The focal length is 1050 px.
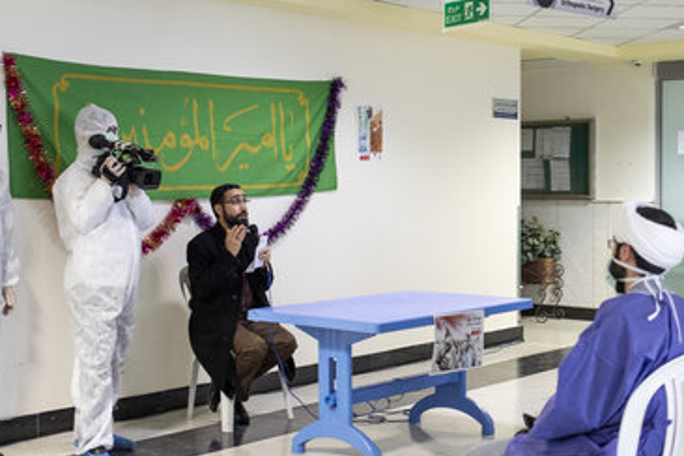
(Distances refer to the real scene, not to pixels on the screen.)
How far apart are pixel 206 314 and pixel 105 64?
1594 mm

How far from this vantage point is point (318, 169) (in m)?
7.36

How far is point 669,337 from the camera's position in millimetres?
3039

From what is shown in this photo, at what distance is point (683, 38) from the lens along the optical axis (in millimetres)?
9248

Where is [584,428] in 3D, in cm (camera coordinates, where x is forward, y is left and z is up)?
(301, -71, -59)

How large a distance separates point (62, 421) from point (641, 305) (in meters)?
3.92

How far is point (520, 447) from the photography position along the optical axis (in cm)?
318

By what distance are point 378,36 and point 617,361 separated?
519 cm

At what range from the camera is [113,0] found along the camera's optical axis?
6266 millimetres

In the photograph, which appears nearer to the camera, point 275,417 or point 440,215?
point 275,417

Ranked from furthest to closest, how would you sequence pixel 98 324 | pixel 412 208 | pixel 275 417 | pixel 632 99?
1. pixel 632 99
2. pixel 412 208
3. pixel 275 417
4. pixel 98 324

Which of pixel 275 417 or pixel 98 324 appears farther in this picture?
pixel 275 417

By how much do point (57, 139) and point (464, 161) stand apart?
370 centimetres

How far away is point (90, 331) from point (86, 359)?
137mm

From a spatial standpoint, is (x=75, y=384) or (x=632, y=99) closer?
(x=75, y=384)

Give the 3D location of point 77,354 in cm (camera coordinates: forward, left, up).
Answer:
(526, 129, -62)

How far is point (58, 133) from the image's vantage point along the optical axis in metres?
5.99

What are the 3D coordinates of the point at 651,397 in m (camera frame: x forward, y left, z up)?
(2.94, -0.88, -0.48)

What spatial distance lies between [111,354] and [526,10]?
13.5ft

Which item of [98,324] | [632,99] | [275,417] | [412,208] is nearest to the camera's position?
[98,324]

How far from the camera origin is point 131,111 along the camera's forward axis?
6337 millimetres

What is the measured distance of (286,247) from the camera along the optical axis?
721 cm

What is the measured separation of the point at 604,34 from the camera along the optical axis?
9.02 meters
